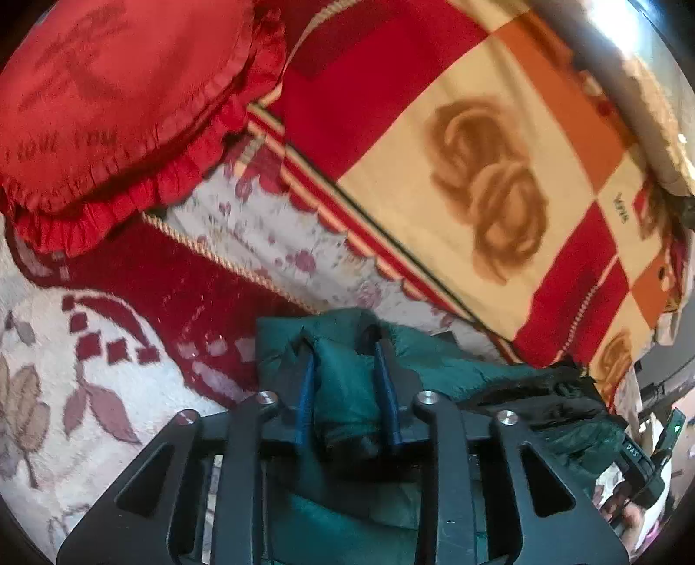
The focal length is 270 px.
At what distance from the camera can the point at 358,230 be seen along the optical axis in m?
0.25

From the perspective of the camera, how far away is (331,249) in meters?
0.26

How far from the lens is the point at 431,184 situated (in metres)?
0.24

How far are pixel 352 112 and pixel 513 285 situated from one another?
25.8cm

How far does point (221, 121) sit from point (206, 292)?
0.547 ft

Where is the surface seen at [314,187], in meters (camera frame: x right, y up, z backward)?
(-0.027, 0.088, -0.232)

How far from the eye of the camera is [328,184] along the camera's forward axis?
23.3 centimetres

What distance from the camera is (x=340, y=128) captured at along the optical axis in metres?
0.22

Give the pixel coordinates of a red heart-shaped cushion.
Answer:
[109, 100]

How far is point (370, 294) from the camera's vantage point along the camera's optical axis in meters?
0.27

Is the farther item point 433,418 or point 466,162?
point 466,162

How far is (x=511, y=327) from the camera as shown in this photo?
0.907 feet

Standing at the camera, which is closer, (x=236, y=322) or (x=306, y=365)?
(x=306, y=365)

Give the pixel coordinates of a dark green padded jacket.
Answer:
(456,370)

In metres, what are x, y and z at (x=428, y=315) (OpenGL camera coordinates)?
(0.094, -0.034, -0.285)

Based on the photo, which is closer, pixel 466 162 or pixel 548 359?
pixel 466 162

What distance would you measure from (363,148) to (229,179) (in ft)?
0.43

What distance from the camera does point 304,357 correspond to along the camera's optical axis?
104 millimetres

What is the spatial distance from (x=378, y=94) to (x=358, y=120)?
0.04 meters
